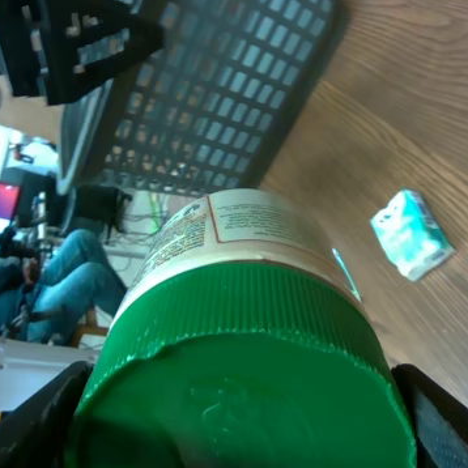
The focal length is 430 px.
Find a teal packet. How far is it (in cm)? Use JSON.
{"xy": [418, 247], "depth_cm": 38.2}
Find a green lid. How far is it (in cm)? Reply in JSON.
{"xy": [241, 381], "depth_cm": 7.3}
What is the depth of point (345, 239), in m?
0.501
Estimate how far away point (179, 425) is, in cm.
7.6
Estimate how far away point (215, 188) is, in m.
0.656
